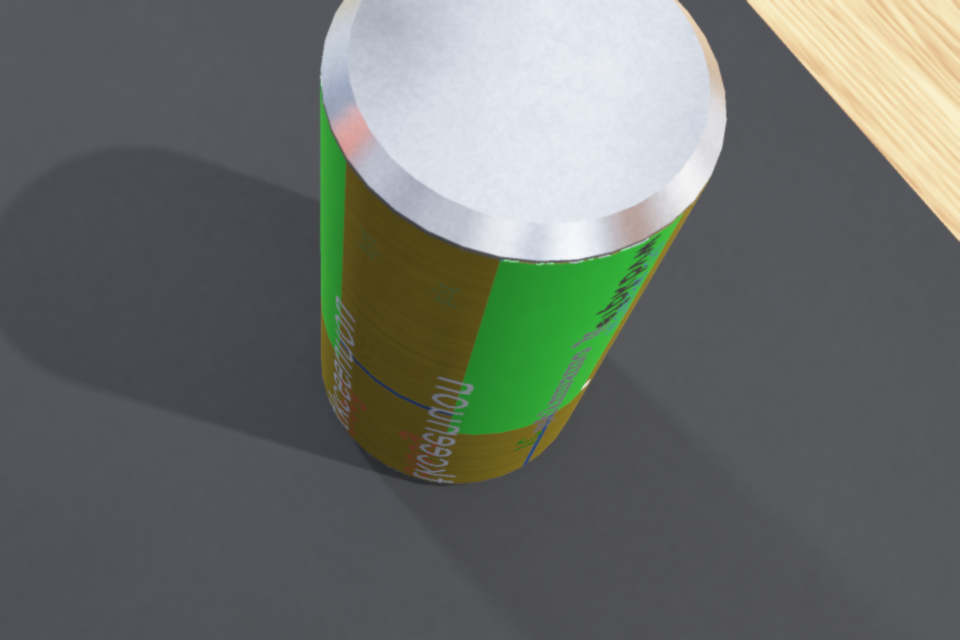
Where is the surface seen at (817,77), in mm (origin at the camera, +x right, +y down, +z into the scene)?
(370, -266, 1192)

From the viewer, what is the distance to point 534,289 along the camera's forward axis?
0.170 metres

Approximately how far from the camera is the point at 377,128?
0.163m

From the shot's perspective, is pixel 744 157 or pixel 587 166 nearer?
pixel 587 166

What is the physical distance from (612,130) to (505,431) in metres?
0.084

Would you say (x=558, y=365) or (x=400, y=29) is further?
(x=558, y=365)

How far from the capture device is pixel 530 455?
26.1cm

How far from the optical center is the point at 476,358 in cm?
19.4

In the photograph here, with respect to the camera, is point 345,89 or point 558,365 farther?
point 558,365

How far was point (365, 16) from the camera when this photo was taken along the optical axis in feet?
0.562

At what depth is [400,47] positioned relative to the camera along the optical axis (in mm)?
170

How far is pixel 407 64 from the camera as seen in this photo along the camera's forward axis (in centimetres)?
16.9

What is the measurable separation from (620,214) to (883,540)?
6.18 inches

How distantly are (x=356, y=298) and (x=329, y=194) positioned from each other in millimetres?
23

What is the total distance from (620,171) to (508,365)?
4.7 cm

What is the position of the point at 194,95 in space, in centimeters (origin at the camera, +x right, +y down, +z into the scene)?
(-8.0, -6.3, 30.6)

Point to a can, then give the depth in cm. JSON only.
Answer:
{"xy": [497, 211], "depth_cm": 15.9}

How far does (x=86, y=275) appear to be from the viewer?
0.913 feet
